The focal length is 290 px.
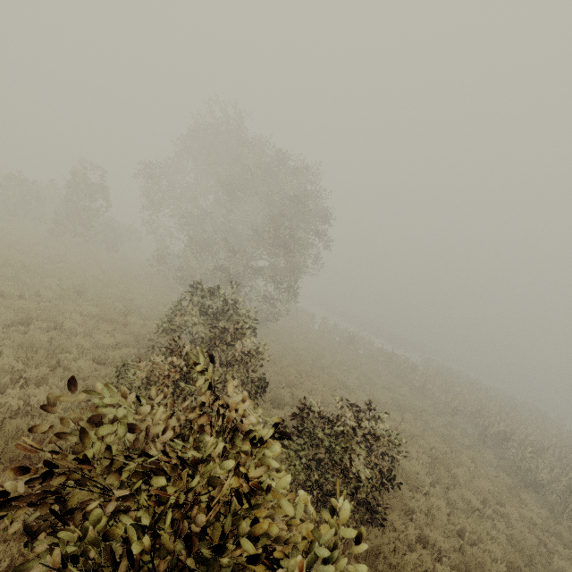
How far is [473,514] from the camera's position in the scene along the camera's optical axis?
8938 mm

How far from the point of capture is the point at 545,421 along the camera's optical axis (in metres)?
25.5

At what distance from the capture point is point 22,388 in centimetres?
616

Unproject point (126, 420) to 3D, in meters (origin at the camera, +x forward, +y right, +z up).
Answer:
(2.42, -1.35, -1.14)

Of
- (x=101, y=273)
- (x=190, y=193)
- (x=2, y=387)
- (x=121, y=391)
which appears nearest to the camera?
(x=121, y=391)

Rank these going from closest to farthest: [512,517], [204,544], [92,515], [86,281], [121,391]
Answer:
[92,515] → [204,544] → [121,391] → [512,517] → [86,281]

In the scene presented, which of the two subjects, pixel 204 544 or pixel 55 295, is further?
pixel 55 295

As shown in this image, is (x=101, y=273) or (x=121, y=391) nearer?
(x=121, y=391)

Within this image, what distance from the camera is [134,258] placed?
2581cm

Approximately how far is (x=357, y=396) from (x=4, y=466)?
13.5 metres

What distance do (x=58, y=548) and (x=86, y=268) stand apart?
18.6 meters

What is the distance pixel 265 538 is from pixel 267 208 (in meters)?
17.6

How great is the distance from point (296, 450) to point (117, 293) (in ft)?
43.6

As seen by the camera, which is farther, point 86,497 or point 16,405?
point 16,405

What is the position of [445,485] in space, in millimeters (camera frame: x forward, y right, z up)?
(9609, 5360, -6712)

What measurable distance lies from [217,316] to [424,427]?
12.1m

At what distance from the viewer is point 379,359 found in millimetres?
26156

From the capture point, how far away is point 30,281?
1166cm

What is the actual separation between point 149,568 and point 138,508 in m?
0.40

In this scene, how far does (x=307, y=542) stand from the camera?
7.36 ft

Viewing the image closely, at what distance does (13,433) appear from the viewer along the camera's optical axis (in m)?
5.06

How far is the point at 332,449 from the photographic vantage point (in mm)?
5867
